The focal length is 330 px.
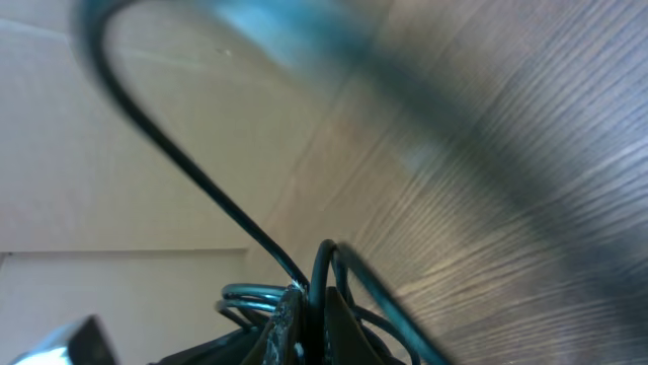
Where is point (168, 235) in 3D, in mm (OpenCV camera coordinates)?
(-435, 157, 933)

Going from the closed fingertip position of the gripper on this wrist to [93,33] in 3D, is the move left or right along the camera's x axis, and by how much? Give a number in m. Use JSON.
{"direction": "left", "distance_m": 0.318}

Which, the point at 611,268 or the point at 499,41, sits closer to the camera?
the point at 611,268

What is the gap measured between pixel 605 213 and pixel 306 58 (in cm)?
45.9

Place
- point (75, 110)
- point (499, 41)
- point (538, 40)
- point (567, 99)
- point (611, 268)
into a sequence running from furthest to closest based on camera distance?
point (75, 110) > point (499, 41) > point (538, 40) > point (567, 99) > point (611, 268)

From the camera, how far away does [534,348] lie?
30.2 cm

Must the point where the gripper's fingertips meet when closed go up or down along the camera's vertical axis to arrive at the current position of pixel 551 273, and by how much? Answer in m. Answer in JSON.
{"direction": "down", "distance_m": 0.048}

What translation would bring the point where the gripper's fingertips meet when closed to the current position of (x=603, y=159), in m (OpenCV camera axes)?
(0.228, -0.052, 0.167)

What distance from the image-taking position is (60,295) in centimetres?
90.1

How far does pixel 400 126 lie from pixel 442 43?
12.0 centimetres

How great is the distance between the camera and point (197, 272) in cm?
107.1

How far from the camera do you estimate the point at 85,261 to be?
3.198ft

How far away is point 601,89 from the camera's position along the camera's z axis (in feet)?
0.871

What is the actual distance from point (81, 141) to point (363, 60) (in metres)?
0.533

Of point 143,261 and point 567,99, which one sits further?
point 143,261

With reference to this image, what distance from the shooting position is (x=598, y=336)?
10.24 inches

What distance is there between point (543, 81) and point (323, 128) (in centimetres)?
42.8

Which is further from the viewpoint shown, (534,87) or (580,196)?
(534,87)

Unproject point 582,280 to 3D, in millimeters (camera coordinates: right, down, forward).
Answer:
(217, 83, 271)

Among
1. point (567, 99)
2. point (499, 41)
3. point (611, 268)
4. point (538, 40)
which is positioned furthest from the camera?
point (499, 41)

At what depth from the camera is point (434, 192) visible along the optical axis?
16.30 inches

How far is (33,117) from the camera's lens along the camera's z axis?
21.22 inches

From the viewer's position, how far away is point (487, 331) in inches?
13.47

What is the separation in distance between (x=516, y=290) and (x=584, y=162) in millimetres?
133

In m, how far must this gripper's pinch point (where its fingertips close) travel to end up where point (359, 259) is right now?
0.468

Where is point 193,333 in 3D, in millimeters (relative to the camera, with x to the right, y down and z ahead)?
(-376, 449, 964)

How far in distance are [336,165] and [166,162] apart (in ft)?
1.189
